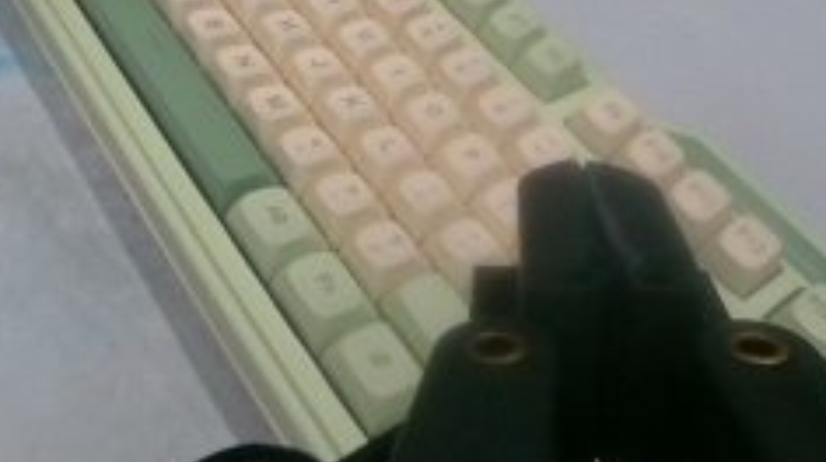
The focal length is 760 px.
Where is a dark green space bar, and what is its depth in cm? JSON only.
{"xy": [218, 155], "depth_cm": 19.7}
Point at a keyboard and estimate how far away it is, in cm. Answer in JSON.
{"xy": [316, 75], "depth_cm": 22.2}
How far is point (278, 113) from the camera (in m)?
0.21
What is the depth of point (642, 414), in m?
0.08
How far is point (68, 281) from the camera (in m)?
0.20
